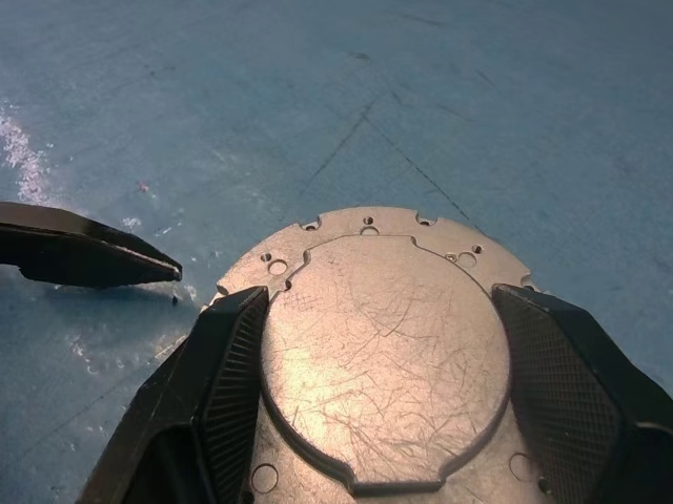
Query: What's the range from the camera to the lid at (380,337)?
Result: about 9.3 centimeters
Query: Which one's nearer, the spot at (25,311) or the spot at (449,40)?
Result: the spot at (25,311)
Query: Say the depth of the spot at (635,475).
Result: about 5.9 centimeters
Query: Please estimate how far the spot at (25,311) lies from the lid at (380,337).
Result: about 13.0 centimeters
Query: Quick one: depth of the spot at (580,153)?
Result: about 20.2 centimeters
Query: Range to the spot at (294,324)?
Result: about 9.6 centimeters
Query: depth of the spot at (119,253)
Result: about 12.9 centimeters
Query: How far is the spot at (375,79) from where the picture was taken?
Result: about 22.9 centimeters
